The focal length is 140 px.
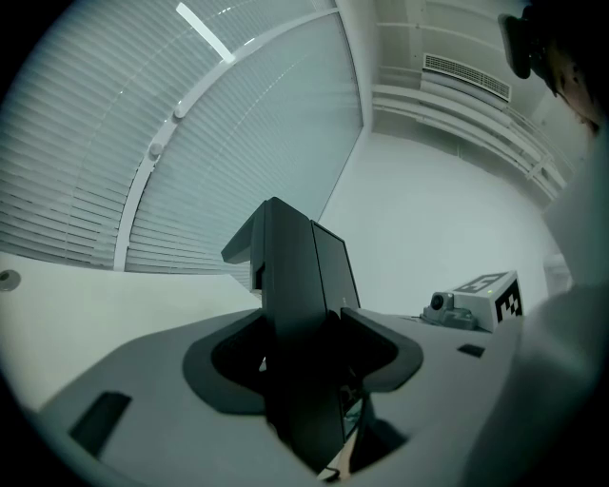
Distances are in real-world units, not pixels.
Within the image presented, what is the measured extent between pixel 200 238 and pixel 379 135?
74.66 inches

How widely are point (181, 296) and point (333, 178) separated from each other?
1.184 m

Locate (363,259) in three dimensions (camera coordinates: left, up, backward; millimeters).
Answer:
(-446, -127, -1038)

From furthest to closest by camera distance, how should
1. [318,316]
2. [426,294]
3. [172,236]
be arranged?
[426,294]
[172,236]
[318,316]

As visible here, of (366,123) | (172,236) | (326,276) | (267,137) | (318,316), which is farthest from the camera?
(366,123)

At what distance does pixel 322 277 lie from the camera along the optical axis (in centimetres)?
12.4

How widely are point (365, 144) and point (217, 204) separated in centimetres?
158.9

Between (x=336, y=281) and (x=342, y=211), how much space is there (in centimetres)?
111.4

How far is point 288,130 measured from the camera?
52.3cm

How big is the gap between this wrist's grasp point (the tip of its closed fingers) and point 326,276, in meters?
0.031

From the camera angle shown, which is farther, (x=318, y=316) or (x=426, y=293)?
(x=426, y=293)

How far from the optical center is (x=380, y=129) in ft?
4.291

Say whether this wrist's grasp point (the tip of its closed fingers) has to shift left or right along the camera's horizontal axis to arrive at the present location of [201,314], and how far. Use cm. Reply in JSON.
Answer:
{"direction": "left", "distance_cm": 28.0}

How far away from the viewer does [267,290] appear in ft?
0.313

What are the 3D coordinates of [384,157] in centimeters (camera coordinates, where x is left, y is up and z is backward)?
(-79.7, 85.2, -120.4)

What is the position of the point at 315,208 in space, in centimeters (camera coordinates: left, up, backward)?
(-7.8, 25.5, -106.1)

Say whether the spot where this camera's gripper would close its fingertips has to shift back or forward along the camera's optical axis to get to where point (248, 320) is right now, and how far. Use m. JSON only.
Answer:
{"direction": "back", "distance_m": 0.025}

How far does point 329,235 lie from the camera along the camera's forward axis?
149 millimetres

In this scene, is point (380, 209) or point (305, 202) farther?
point (380, 209)

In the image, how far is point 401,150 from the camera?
1.172 m

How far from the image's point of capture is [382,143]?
49.47 inches

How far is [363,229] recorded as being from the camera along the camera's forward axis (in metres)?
1.089

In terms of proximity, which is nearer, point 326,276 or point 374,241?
point 326,276

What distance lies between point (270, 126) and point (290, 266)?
1.907ft

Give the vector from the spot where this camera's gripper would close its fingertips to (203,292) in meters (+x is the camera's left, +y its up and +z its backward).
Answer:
(0.338, -0.109, -0.285)

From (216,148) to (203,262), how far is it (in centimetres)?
39.7

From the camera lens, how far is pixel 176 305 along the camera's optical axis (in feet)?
0.916
